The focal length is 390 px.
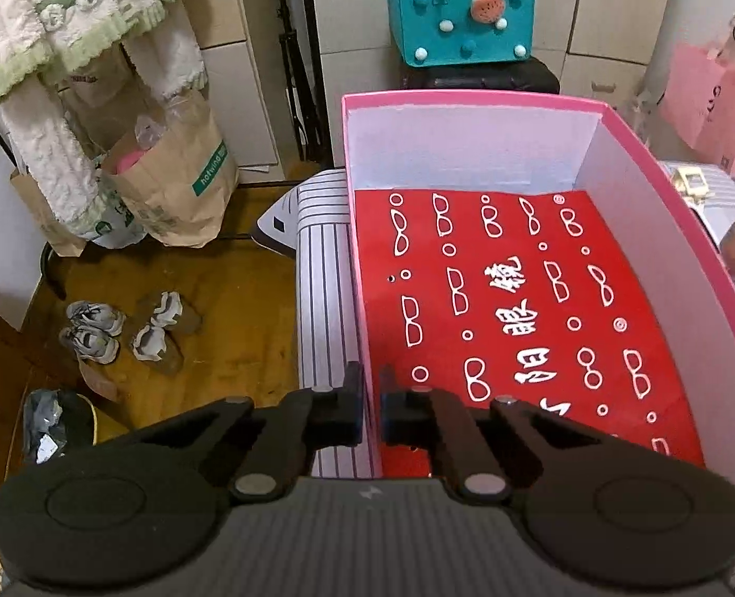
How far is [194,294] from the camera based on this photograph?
1.068 metres

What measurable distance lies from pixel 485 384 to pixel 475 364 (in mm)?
14

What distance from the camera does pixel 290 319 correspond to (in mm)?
1005

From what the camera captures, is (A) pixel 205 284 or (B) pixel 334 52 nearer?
(B) pixel 334 52

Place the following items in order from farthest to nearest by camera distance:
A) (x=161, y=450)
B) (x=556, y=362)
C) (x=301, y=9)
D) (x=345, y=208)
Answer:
1. (x=301, y=9)
2. (x=345, y=208)
3. (x=556, y=362)
4. (x=161, y=450)

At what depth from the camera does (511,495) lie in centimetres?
5.9

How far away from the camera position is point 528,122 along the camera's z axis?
256 mm

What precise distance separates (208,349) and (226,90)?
0.737m

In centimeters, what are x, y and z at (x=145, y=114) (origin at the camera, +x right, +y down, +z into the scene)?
(-56.5, -45.9, 79.9)

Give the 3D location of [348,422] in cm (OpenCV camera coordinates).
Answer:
(-0.5, 3.2, 9.9)

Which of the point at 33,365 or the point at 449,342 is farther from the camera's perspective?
the point at 33,365

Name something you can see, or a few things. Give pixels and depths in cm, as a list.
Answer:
- red sheet (509,291): 25.6 cm
- pink box (676,208): 18.9 cm

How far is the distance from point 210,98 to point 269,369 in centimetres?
80.0

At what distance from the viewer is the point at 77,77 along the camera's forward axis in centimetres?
73.5

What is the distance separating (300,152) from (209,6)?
0.642 meters

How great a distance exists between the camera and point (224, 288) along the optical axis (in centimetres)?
106.9

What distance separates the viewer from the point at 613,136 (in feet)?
0.780

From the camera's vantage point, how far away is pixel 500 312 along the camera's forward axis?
0.813 feet
